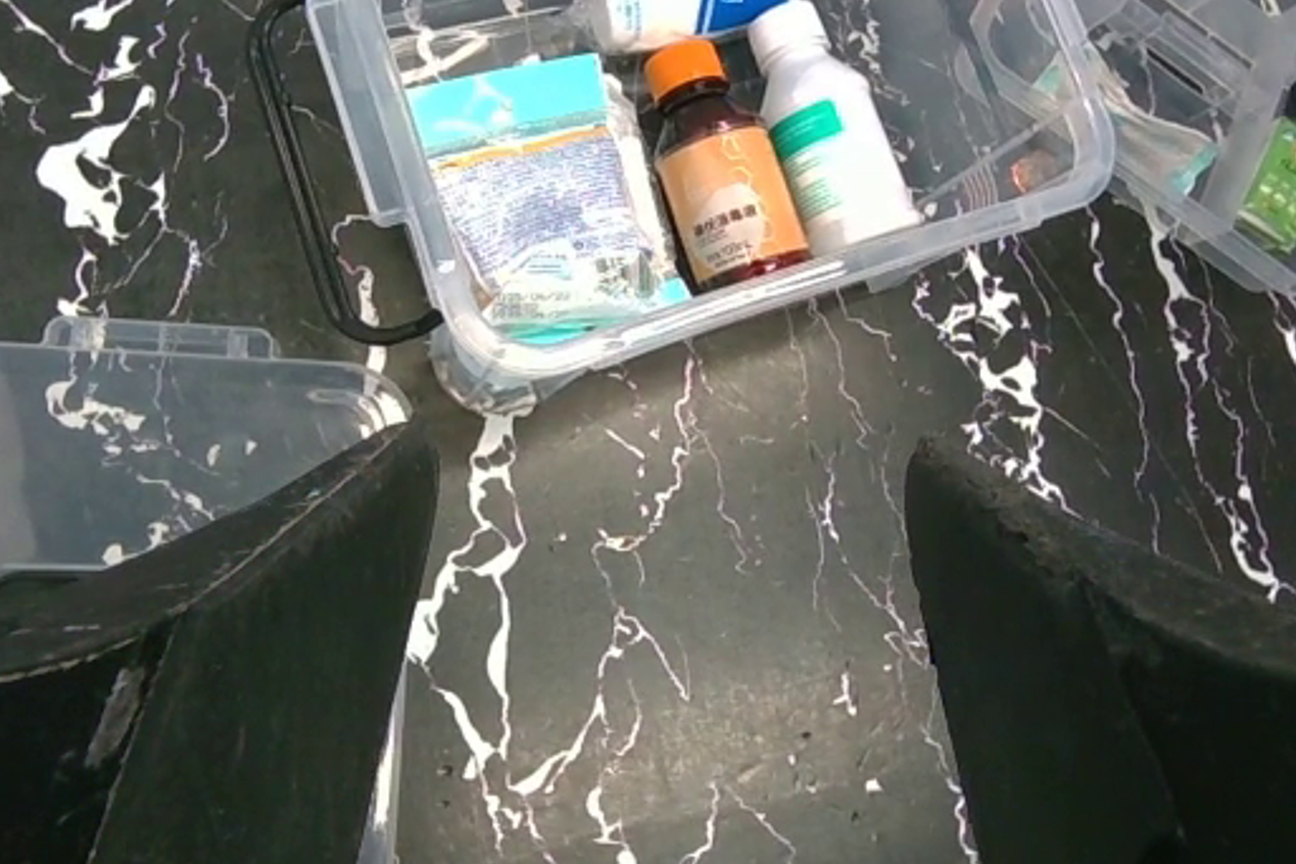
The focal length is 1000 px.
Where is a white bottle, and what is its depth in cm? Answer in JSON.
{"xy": [822, 117], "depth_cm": 37.1}
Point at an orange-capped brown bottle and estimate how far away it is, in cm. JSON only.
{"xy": [736, 223], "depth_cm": 35.4}
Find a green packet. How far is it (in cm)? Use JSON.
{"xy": [1292, 173], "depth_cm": 45.7}
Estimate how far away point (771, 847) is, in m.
0.36
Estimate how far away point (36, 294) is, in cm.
32.7
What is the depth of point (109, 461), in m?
0.32
